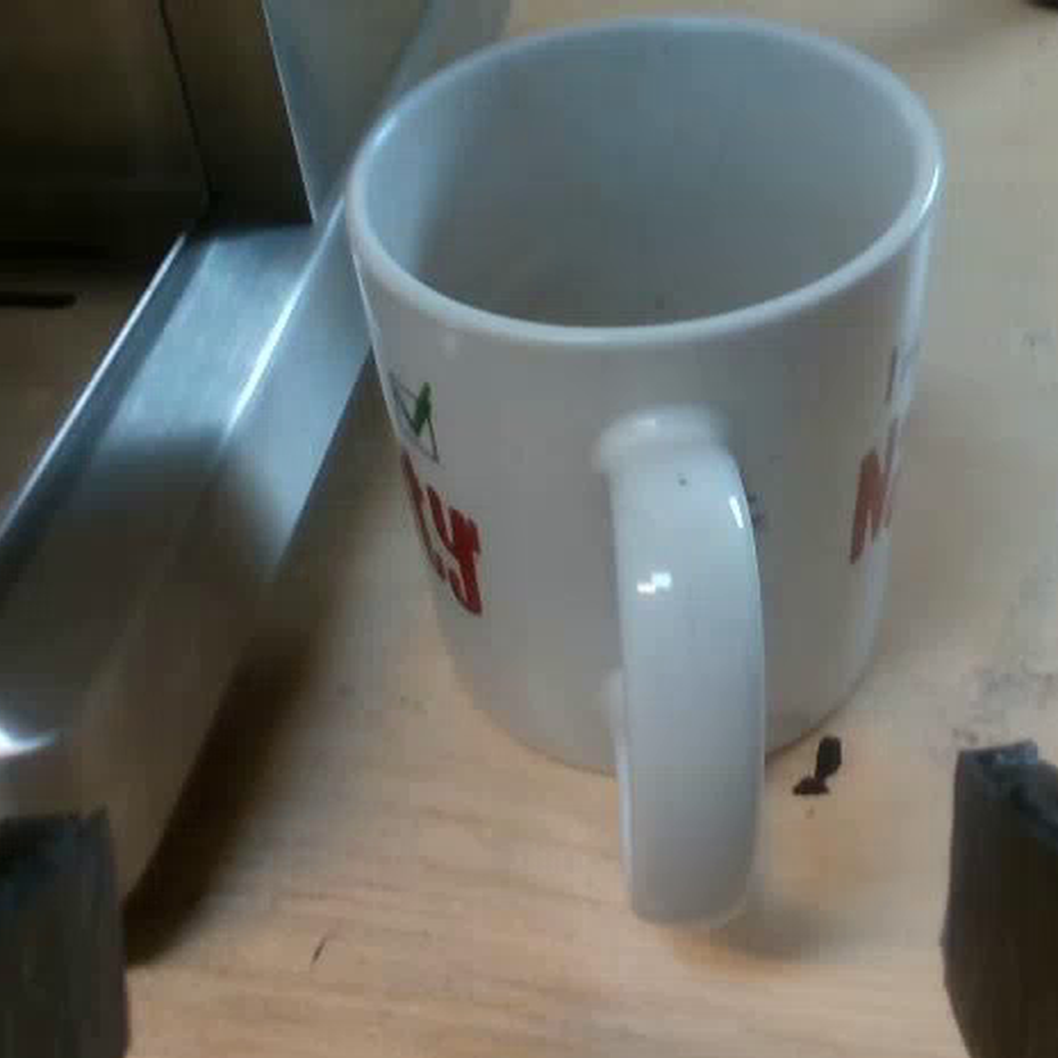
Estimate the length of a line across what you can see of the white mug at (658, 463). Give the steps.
Actual size ≈ 7.6 cm
Endpoints: (396, 428), (892, 495)
Size in pixels = √((892 - 396)² + (495 - 428)²) = 501 px
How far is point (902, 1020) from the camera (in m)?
0.204
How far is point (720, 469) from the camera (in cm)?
17.0
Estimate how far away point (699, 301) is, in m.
0.248
